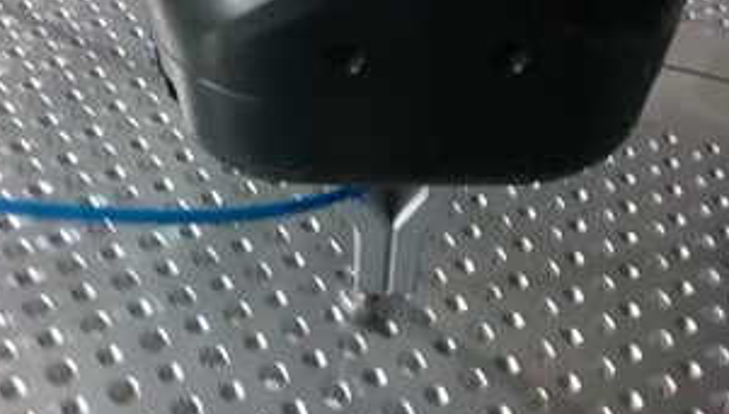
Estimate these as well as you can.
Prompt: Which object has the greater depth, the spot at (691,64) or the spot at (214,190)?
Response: Probably the spot at (691,64).

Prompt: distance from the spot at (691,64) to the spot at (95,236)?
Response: 0.325 m or so.

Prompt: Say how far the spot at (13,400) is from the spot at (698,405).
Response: Around 0.210 m.

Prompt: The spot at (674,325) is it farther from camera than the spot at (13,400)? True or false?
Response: true

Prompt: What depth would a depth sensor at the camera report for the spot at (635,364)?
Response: 0.248 m, roughly.

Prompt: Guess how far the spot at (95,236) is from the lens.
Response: About 0.258 m from the camera.

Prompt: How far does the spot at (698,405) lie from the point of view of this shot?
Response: Around 0.239 m.

